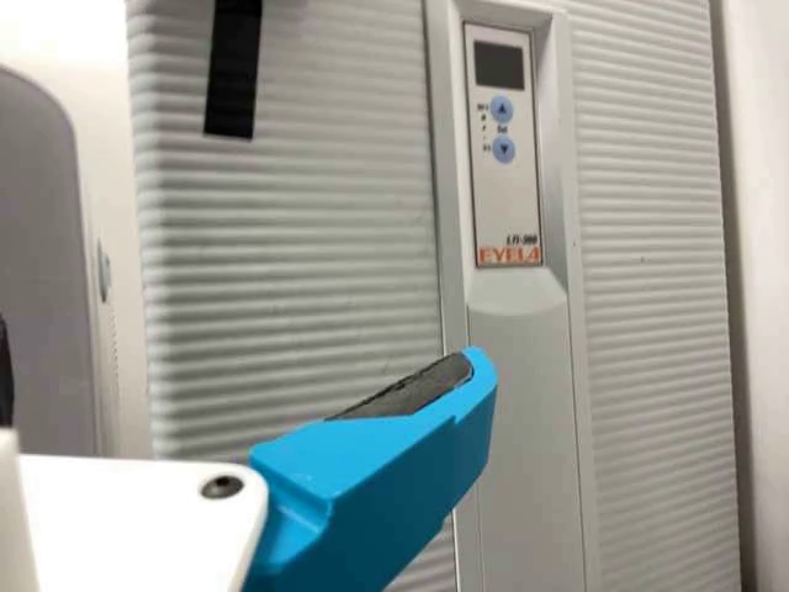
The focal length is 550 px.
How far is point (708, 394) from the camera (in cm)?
22.5
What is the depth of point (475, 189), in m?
0.204
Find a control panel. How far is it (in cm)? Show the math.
Location: (504, 204)
Opposite edges: (497, 28), (509, 266)
Span in the image = sqrt((509 - 497)^2 + (266 - 28)^2) = 238 px
True span: about 8.8 cm
Distance = focal length * true span / span in the image = 550 * 8.8 / 238 = 20.3 cm
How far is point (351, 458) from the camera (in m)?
0.077
